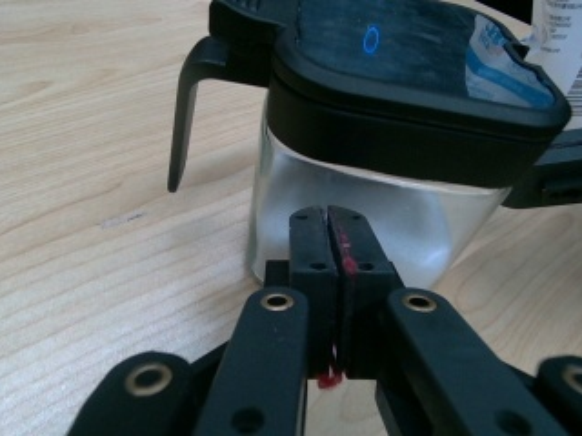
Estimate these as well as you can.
For pixel (x=255, y=79) versus pixel (x=195, y=182), closer to the camera is pixel (x=255, y=79).
In camera coordinates, pixel (x=240, y=253) has a depth of 16 cm.
The scene depth at pixel (x=555, y=79) is 24 cm.
Pixel (x=322, y=204) appears at a camera distance of 10 cm.
Of the two, pixel (x=279, y=146) and pixel (x=457, y=353), the one nearest the camera is pixel (x=457, y=353).
